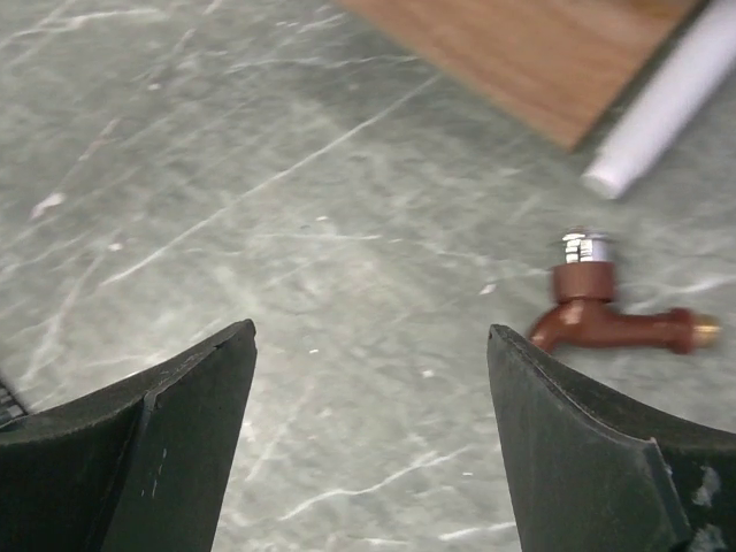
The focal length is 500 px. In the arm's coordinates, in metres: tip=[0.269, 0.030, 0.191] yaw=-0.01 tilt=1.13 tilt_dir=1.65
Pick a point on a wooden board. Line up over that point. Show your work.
Wooden board: pixel (549, 54)
Going straight down, the gripper lands at: (433, 371)
Gap right in the picture ≈ 0.089 m
Gap up in the picture ≈ 0.215 m
Picture right, in the arm's axes = (cos(yaw), sin(yaw)) = (cos(-0.01), sin(-0.01)) = (1.000, -0.010)
Picture up, in the arm's axes = (-sin(yaw), cos(yaw)) = (0.010, 1.000)
Move = gap right × picture right + gap up × picture up = 0.089 × (1.000, -0.010) + 0.215 × (0.010, 1.000) = (0.091, 0.214) m
Target = tip + move = (0.269, 0.030) + (0.091, 0.214) = (0.360, 0.244) m
Length of the move = √(0.091² + 0.214²) = 0.233 m
Lined up before moving (within 0.02 m)? 0.233 ≥ 0.02, so no
